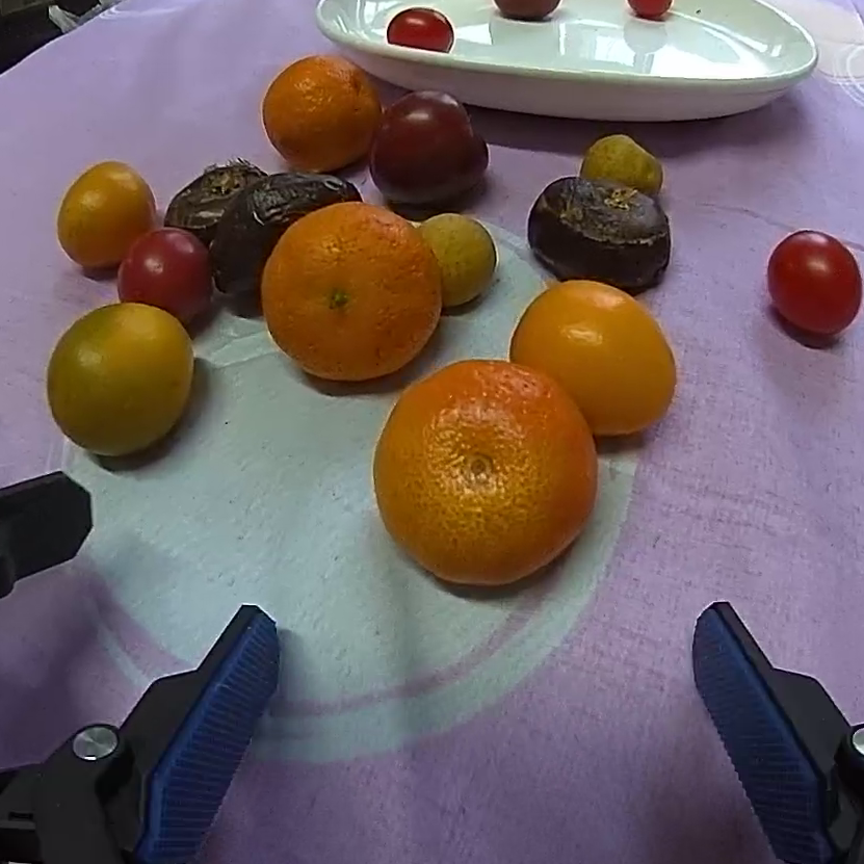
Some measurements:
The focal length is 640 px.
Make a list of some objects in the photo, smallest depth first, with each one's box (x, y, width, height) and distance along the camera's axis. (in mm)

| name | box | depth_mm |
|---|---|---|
| yellow-orange tomato | [510, 280, 167, 156] | 133 |
| dark brown dried fruit | [210, 173, 152, 127] | 156 |
| red cherry tomato | [767, 231, 96, 106] | 158 |
| red cherry tomato | [116, 228, 96, 96] | 160 |
| small yellow-green fruit | [418, 213, 79, 96] | 166 |
| dark brown dried fruit | [527, 177, 144, 116] | 167 |
| yellow-orange tomato | [56, 162, 100, 107] | 177 |
| dark brown dried fruit | [164, 160, 103, 85] | 183 |
| small yellow-green fruit | [580, 134, 83, 61] | 190 |
| red cherry tomato | [387, 7, 67, 45] | 243 |

